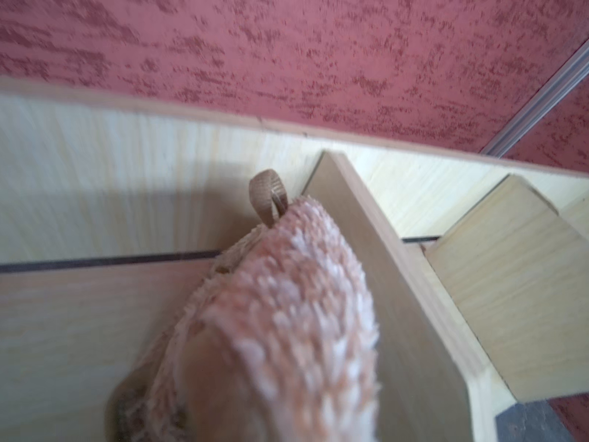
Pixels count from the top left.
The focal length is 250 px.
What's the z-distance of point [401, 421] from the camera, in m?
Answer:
Depth: 0.090 m.
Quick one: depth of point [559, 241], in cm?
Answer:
18.4 cm, roughly.
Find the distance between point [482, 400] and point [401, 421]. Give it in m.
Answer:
My estimate is 0.029 m.
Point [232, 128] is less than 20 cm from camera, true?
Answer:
yes
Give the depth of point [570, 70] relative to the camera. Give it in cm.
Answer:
That's 51.8 cm.
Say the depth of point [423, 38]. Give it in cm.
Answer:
It's roughly 36.6 cm from the lens.
